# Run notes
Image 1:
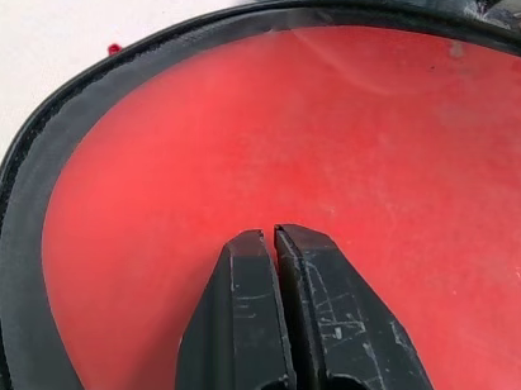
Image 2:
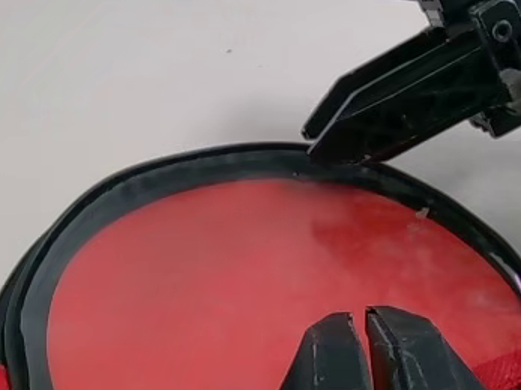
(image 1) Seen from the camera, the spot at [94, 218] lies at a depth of 11.5 centimetres.
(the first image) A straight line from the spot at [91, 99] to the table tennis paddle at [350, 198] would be 7.8 centimetres long.
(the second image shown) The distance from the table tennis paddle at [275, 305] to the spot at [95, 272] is 6.0 centimetres.
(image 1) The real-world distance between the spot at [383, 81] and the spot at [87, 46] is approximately 11.9 centimetres.
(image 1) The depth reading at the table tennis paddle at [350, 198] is 12.6 centimetres.
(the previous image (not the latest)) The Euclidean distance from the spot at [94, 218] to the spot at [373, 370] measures 7.6 centimetres.
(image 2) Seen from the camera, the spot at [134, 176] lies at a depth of 23.5 centimetres.
